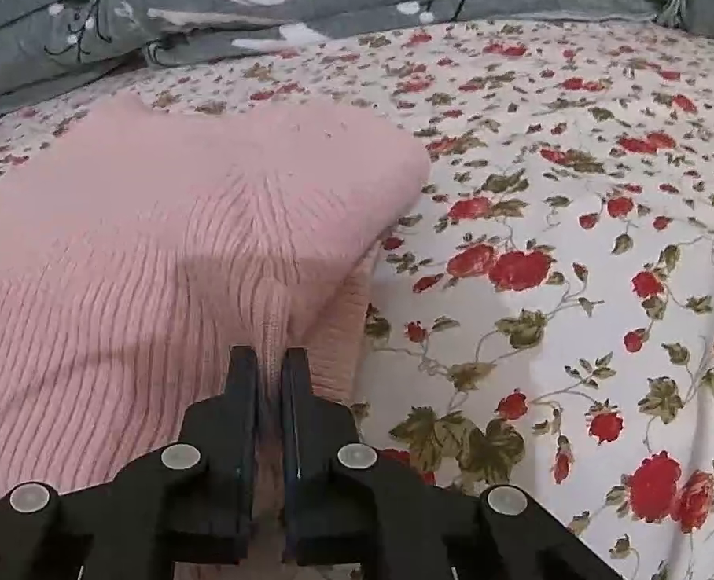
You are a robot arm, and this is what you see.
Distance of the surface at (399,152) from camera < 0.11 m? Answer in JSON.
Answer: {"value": false}
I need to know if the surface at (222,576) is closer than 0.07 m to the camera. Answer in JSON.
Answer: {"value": false}
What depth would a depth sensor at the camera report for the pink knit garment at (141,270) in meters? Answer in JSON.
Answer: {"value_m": 0.137}
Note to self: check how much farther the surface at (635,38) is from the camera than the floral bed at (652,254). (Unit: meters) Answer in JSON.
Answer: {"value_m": 0.207}
